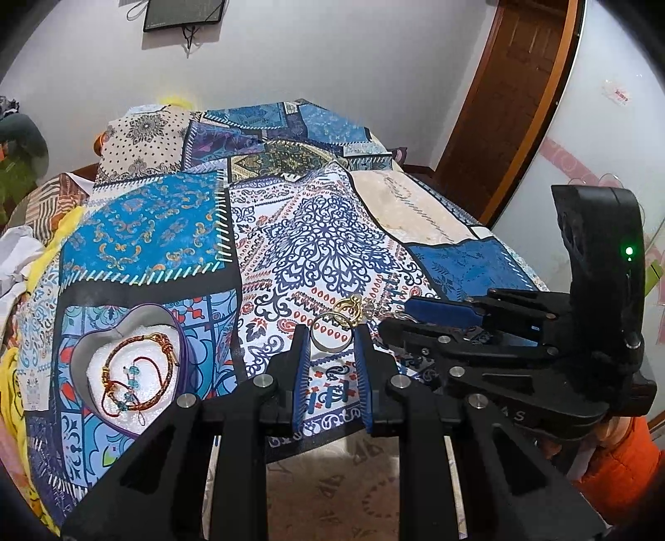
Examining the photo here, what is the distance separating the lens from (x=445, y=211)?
0.375m

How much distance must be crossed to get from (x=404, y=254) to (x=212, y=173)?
1.150ft

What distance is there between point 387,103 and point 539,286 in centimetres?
171.2

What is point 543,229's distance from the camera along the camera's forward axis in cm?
87.0

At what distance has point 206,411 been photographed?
0.064 m

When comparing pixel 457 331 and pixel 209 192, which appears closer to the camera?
pixel 457 331

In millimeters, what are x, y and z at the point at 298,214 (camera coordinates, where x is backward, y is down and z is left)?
(-259, -56, 36)

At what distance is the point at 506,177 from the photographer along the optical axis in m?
0.989

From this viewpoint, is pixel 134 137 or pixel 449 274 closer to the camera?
pixel 449 274

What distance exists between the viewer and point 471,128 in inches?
62.66

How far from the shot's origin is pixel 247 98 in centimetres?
114.2

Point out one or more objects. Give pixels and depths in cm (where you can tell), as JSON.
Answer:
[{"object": "patchwork bedspread", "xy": [324, 232], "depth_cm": 22.5}, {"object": "plain silver band ring", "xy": [330, 339]}, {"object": "braided red-and-gold cord bracelet", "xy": [141, 366]}]

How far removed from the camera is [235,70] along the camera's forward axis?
0.986 meters

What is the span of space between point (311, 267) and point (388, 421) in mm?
146

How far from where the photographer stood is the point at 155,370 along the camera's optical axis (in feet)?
0.429

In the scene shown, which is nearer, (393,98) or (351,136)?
(351,136)

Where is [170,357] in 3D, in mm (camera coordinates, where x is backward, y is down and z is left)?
(-137, 59, 108)

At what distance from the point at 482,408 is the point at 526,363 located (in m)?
0.057
